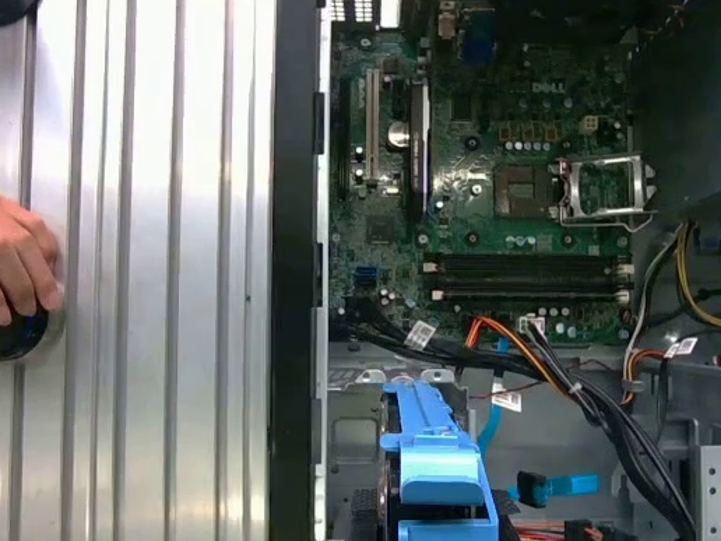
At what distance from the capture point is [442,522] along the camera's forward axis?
0.358 feet

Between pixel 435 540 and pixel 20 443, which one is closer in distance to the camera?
pixel 435 540

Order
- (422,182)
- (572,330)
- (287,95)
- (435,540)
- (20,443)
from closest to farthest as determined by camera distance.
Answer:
1. (435,540)
2. (287,95)
3. (422,182)
4. (572,330)
5. (20,443)

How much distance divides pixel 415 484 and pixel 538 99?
0.394 metres

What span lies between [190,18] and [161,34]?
27 mm

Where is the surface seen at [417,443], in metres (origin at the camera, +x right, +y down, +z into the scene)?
(0.013, 0.040, 0.126)

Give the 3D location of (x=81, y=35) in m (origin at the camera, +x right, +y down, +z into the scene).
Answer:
(-0.227, -0.191, 0.473)

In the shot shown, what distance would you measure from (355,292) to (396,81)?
16.6cm

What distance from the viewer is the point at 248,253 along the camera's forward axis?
450mm

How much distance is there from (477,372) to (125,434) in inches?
10.96

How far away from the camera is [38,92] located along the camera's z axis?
469 millimetres

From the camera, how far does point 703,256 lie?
1.405ft

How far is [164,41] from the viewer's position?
1.544ft

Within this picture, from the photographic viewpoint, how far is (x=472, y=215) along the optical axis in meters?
0.428

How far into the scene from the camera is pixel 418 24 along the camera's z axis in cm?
42.6

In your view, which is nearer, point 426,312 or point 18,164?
point 426,312

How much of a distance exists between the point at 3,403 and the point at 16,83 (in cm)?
25.7

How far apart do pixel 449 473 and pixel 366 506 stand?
1.55 inches

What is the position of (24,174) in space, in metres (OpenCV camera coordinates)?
(-0.269, -0.077, 0.462)

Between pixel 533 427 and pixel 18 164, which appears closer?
pixel 533 427

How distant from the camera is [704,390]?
31.2 centimetres

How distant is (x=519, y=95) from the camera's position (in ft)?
1.432

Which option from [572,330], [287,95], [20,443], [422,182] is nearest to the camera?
[287,95]
